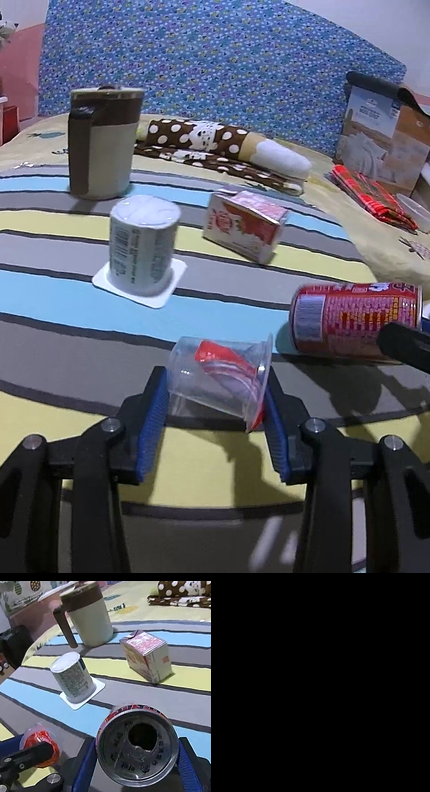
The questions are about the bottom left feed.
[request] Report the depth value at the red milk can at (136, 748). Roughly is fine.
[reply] 12 cm.
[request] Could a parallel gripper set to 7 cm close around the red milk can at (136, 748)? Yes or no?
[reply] Yes.
